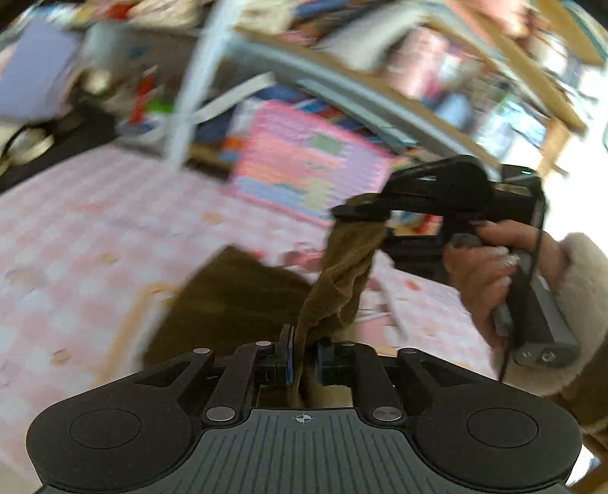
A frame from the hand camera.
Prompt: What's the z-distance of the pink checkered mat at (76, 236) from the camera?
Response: 27.8 cm

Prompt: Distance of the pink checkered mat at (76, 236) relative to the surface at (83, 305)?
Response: 12.1 cm

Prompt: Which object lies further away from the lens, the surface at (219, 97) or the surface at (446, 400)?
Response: the surface at (219, 97)

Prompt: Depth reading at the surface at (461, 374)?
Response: 7.3 cm

